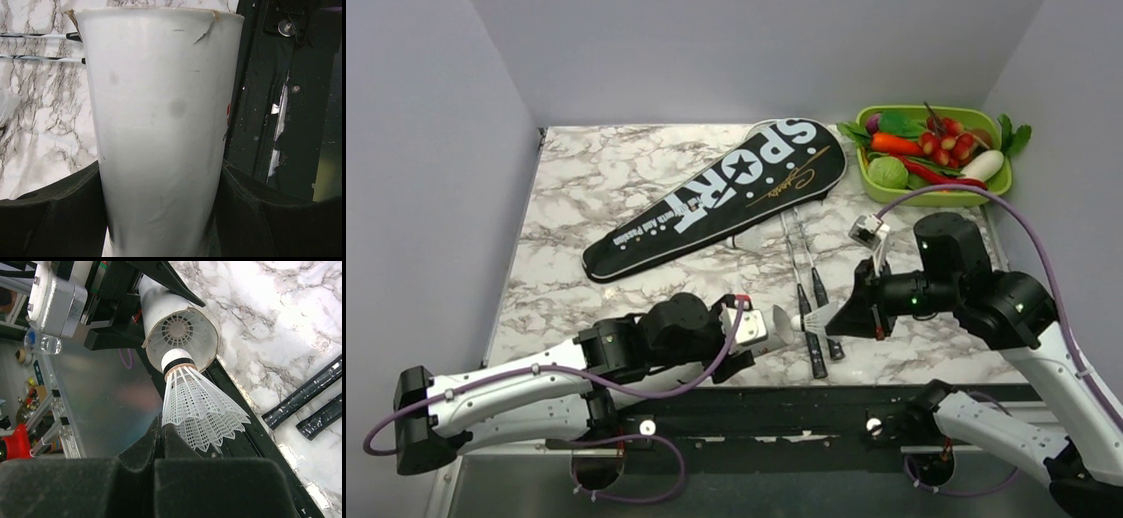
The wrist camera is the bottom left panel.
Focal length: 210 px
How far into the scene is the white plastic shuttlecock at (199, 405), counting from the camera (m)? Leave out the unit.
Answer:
0.127
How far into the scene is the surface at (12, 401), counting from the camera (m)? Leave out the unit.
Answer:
2.032
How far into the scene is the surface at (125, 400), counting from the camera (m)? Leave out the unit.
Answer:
0.564
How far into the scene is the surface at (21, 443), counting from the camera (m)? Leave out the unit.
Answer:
0.831
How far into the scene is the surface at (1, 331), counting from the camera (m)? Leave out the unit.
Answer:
2.184
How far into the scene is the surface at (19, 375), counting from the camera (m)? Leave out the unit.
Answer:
2.214
